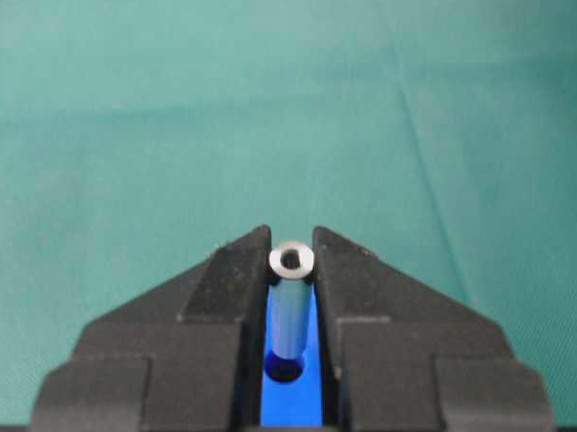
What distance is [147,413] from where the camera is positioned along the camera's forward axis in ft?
0.254

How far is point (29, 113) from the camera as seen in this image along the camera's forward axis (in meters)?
0.329

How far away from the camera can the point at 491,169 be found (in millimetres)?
306

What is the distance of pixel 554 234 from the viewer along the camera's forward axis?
0.285 metres

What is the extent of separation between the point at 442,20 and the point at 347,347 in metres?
0.315

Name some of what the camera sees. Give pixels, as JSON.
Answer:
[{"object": "shaft", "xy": [292, 306]}]

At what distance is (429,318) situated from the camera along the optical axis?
0.096m

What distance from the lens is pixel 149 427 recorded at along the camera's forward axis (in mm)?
77

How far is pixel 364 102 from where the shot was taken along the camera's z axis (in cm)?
33.1

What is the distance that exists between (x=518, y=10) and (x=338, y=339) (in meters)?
0.333

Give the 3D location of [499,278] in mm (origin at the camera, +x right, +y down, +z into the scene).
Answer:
(93, 28, 273)

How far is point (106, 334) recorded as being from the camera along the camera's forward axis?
0.091 meters

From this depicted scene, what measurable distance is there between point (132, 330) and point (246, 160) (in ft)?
0.730

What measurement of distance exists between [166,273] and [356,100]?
0.450 ft

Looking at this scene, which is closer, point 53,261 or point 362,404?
point 362,404

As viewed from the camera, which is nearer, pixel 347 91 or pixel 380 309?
pixel 380 309

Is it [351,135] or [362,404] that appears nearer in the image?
[362,404]

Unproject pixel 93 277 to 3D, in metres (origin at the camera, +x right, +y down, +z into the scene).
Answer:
(-0.087, 0.027, 0.276)
